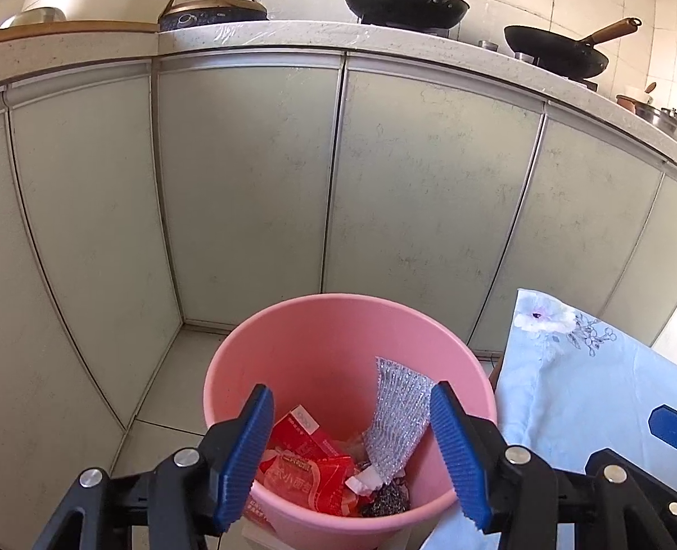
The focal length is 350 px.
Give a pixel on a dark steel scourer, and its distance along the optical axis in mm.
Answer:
(386,501), 303 mm

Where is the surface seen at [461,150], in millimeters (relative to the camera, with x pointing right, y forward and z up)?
(233, 607, 243)

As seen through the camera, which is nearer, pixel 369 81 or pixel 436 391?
pixel 436 391

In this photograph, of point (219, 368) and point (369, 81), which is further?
point (369, 81)

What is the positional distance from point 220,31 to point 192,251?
0.492 m

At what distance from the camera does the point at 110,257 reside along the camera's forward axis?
53.3 cm

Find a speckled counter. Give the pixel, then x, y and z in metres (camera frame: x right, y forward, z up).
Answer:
[301,37], at (-0.069, 0.500, 0.417)

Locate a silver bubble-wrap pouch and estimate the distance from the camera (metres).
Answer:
[397,416], 0.338 metres

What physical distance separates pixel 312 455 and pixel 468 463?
302mm

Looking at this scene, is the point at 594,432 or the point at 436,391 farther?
the point at 594,432

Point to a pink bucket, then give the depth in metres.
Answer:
(301, 349), 0.341 metres

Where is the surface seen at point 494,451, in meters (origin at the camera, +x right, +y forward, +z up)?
(0.040, 0.074, -0.045)

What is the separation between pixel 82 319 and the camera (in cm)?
45.8

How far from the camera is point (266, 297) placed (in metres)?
0.824

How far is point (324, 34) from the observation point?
1.629ft

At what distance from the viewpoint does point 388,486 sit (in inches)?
12.74

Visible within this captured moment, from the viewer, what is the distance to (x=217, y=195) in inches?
27.13

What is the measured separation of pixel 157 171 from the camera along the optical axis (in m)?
0.656

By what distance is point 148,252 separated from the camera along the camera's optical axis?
2.227ft

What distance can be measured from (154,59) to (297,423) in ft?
2.282

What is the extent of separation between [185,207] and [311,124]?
32.7 centimetres
